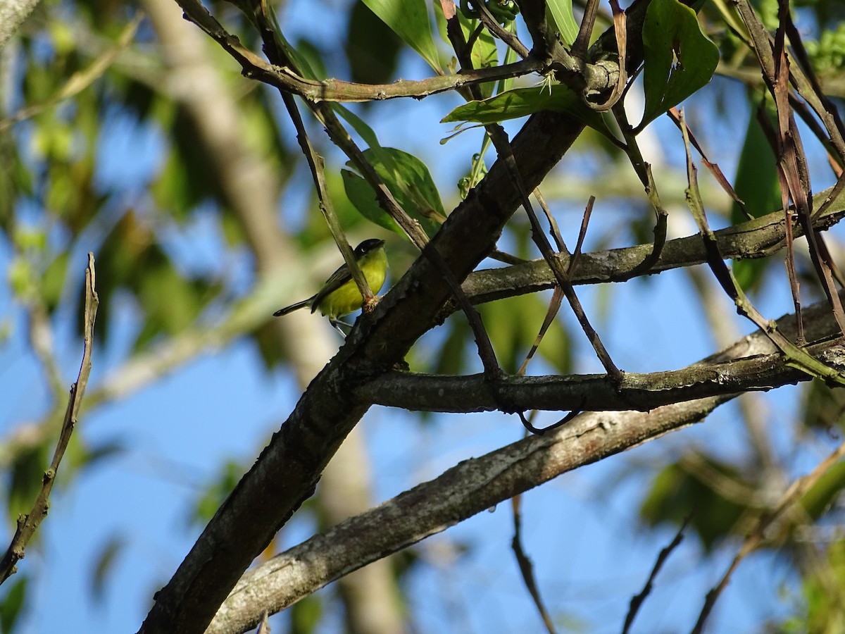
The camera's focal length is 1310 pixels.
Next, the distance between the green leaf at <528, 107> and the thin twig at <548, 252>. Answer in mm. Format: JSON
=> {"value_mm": 105}
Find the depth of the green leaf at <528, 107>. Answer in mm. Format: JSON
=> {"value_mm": 893}
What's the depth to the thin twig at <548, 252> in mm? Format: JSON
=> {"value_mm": 931}
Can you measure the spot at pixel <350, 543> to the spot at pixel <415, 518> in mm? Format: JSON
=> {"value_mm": 59}
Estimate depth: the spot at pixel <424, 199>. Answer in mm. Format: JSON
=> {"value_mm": 1078}
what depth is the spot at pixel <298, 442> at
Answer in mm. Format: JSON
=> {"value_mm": 1027}
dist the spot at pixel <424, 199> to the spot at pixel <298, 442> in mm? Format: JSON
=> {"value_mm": 224}
